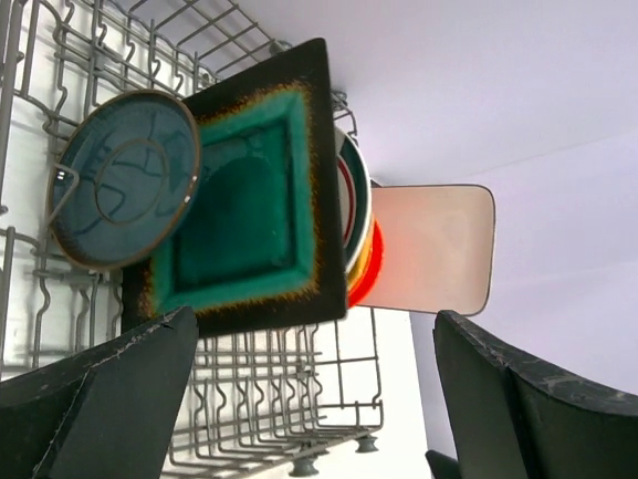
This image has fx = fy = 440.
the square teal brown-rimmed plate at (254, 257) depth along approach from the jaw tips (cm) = 12.5
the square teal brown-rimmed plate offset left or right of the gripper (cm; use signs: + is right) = -4.9
